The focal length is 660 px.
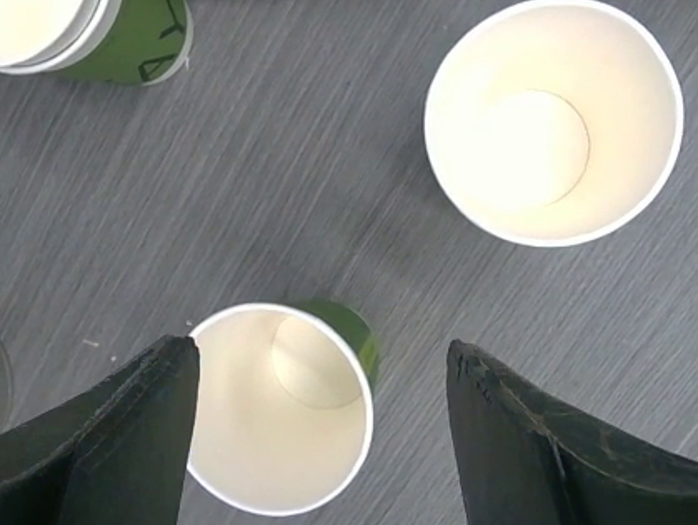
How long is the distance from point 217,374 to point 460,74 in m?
0.168

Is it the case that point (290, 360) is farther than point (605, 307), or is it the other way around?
point (290, 360)

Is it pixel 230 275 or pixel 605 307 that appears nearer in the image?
pixel 605 307

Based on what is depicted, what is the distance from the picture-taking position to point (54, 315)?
1.317 feet

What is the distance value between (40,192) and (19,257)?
4.4cm

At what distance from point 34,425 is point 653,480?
0.262 feet

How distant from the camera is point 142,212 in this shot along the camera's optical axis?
0.385m

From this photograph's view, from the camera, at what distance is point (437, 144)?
243 millimetres

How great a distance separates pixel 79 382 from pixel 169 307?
0.079 meters

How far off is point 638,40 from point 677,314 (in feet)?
0.530

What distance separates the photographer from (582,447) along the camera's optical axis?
0.084m

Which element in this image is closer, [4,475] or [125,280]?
[4,475]

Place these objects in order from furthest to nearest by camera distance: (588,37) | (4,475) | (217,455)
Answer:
(217,455) > (588,37) > (4,475)

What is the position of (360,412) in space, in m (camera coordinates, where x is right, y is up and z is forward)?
(0.006, -0.074, 0.324)

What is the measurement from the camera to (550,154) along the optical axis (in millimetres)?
333

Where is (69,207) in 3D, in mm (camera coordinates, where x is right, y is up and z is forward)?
(-171, 33, 394)

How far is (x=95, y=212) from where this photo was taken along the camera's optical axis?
1.283 ft

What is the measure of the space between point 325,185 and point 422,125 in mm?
61

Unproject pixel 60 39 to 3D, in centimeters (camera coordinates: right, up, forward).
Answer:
(-11.4, 8.9, 25.6)

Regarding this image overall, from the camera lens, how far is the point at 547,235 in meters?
0.244

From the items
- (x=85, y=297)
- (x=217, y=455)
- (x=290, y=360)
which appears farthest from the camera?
(x=85, y=297)

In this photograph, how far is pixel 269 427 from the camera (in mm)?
328

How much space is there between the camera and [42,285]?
1.318ft
